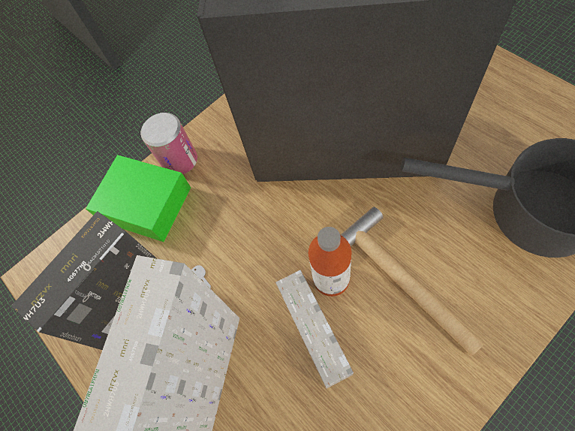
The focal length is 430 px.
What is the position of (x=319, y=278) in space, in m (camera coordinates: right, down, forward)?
(0.048, 0.095, 0.644)

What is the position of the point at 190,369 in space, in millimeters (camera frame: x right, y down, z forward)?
(-119, 188, 522)

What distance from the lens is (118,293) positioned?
64.3 cm

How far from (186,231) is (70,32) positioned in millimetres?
1741

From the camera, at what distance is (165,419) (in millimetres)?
468

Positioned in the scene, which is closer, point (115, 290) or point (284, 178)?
point (115, 290)

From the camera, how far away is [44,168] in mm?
1701

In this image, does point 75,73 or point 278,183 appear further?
point 75,73

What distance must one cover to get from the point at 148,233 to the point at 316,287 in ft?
1.046

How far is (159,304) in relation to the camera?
1.458ft

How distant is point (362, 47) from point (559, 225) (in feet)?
1.541

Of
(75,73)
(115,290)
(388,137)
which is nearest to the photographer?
(115,290)

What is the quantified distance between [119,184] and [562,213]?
0.777m

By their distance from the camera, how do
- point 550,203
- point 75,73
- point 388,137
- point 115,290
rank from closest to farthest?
point 115,290 < point 388,137 < point 550,203 < point 75,73

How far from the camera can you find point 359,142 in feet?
2.291

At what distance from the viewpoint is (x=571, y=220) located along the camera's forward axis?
722mm

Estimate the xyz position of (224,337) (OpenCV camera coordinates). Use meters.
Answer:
(-0.095, 0.184, 0.647)

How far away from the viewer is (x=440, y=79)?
565 millimetres

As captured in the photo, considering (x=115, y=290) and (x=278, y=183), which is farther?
(x=278, y=183)

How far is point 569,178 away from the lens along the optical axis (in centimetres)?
75.2

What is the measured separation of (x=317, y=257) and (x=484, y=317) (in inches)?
11.74

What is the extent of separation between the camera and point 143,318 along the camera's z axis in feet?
1.442

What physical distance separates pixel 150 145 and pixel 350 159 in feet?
1.161
